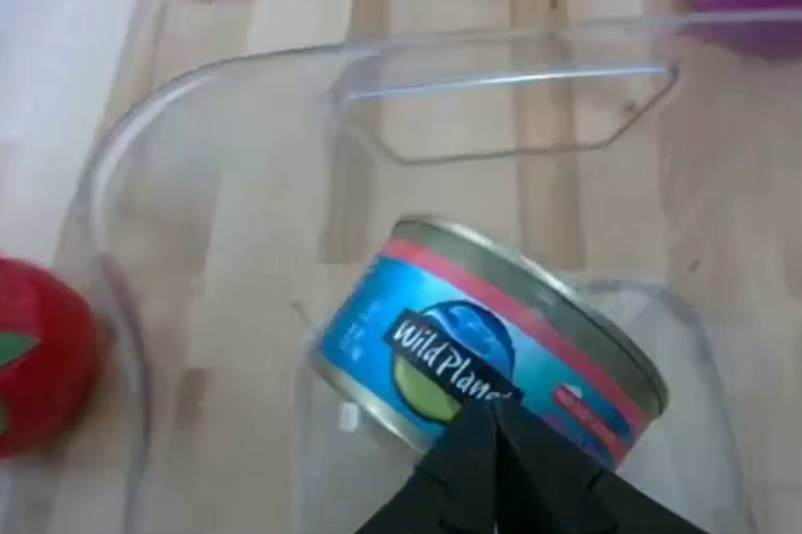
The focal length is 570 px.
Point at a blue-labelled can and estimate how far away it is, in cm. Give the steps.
Position in the image: (461, 326)
Endpoints: (361, 278), (624, 455)
Apparent size = √((624 - 361)² + (455 - 278)²) = 317 px
Actual size ≈ 6.9 cm
Depth = focal length × actual size / apparent size = 570 × 6.9 / 317 = 12.4 cm
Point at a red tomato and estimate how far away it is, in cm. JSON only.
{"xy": [25, 303], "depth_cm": 15.7}
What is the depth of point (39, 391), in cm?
15.9
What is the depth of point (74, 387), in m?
0.174
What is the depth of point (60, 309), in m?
0.166
